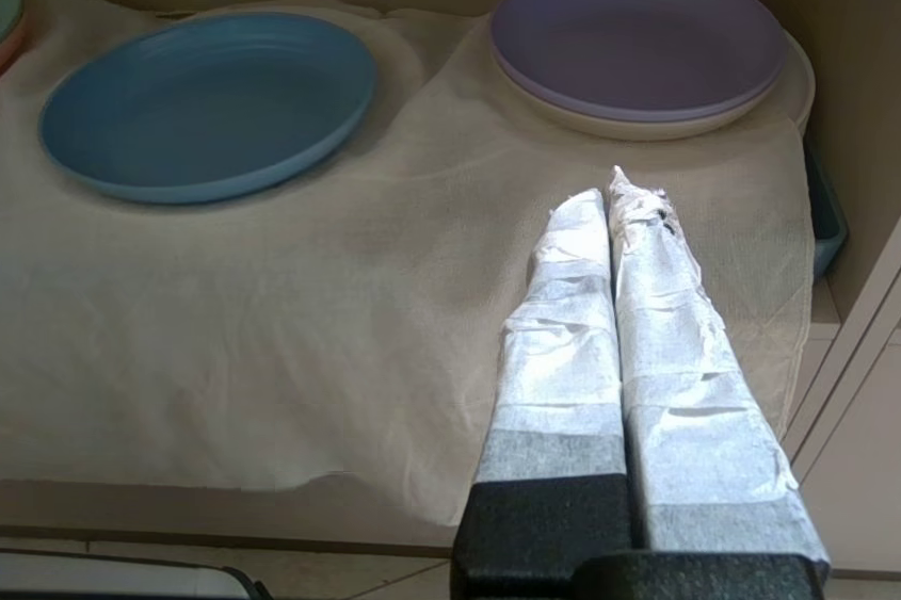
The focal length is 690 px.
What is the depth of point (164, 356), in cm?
45.1
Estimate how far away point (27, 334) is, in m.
0.44
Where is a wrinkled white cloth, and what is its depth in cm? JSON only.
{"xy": [184, 317], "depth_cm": 42.9}
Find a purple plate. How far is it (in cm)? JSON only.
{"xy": [637, 38], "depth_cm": 51.4}
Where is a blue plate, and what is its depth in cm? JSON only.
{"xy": [207, 104], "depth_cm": 45.2}
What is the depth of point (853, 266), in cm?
43.8
